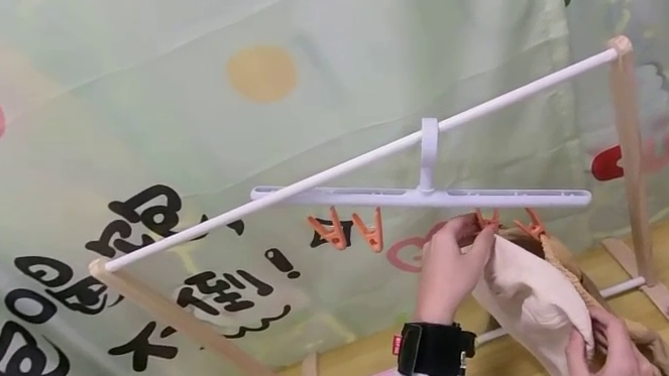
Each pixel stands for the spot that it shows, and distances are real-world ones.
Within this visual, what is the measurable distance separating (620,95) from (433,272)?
0.916 feet

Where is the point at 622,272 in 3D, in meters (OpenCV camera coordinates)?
(0.477, 0.154, 0.718)

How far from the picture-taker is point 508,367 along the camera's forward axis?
0.667 meters

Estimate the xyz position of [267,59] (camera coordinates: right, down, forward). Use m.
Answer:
(-0.062, -0.137, 0.480)

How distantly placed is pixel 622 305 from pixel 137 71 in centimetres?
70.8

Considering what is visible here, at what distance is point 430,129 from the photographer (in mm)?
455

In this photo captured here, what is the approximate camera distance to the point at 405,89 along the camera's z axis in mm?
514

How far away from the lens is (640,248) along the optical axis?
23.61 inches

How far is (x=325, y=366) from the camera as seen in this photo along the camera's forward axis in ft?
2.846

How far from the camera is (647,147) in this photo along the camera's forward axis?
0.628m

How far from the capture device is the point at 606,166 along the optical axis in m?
0.653

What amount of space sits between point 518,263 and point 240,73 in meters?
0.355

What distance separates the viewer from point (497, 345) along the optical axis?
71.2 centimetres

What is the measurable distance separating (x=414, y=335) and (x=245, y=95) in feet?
1.028

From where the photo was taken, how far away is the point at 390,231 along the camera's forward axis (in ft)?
2.225

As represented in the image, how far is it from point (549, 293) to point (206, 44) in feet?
1.380

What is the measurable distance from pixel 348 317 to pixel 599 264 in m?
0.449

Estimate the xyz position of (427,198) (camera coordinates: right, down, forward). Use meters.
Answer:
(0.102, 0.013, 0.506)
